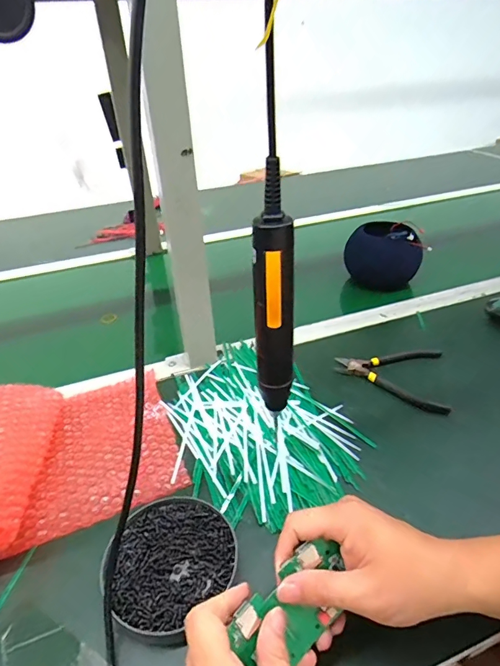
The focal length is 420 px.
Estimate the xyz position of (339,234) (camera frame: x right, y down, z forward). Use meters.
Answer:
(0.236, -0.262, 1.118)

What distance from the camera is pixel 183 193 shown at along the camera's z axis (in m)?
0.483

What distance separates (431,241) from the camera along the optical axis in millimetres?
1094

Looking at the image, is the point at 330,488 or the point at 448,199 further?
the point at 448,199

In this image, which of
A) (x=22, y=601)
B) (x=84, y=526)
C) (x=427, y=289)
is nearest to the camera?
(x=22, y=601)

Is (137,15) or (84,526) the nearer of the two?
(137,15)

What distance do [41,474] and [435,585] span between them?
1.293ft

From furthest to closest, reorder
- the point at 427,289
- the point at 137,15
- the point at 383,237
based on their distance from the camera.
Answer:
the point at 427,289 → the point at 383,237 → the point at 137,15

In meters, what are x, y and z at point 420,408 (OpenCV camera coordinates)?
(0.215, 0.096, 0.533)

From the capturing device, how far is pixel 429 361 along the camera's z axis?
0.594 metres

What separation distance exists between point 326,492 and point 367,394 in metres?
0.169

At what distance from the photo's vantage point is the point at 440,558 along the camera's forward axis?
298 mm

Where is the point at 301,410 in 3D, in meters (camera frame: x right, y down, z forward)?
(0.064, 0.096, 0.520)

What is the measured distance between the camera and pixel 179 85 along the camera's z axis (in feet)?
1.363

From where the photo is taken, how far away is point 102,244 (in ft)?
3.447

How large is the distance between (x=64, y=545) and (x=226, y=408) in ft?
0.725

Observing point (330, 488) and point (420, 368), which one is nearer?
point (330, 488)

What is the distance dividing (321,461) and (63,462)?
287 millimetres

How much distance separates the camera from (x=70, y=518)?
41.7 centimetres

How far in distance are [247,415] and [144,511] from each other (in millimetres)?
162

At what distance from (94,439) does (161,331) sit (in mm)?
639

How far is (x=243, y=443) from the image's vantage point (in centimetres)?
48.1

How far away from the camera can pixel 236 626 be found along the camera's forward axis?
278mm
